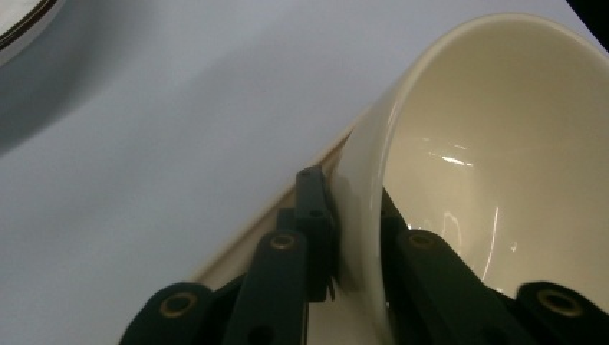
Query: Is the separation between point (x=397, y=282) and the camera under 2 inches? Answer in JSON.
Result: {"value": false}
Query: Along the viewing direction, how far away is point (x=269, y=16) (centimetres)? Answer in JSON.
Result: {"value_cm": 14.3}
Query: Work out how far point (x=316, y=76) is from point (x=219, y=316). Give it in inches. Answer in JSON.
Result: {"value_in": 4.5}
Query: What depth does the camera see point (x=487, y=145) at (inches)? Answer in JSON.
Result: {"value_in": 5.0}
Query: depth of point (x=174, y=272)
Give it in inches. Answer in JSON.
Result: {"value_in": 4.1}
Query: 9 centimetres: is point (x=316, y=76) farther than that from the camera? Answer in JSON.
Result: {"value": true}
